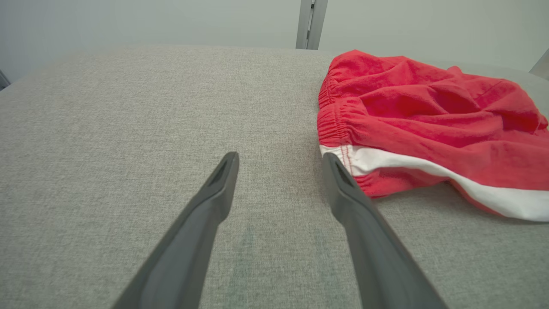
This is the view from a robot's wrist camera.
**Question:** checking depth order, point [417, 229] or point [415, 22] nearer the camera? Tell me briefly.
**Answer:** Point [417, 229] is closest.

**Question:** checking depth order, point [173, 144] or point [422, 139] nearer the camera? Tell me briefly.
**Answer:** Point [422, 139] is closest.

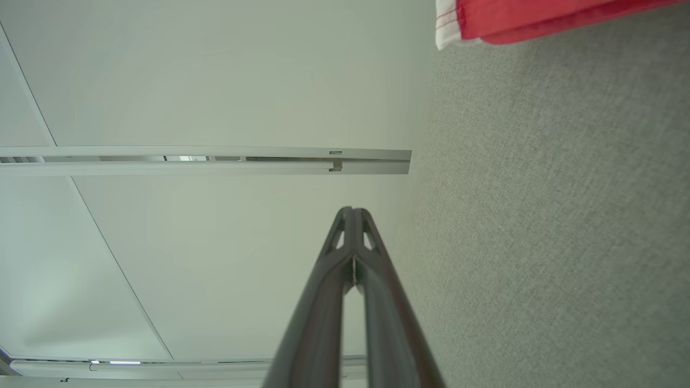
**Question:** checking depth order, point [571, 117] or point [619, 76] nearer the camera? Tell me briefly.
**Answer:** Point [619, 76] is closest.

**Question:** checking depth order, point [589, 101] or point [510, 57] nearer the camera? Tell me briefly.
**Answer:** Point [589, 101] is closest.

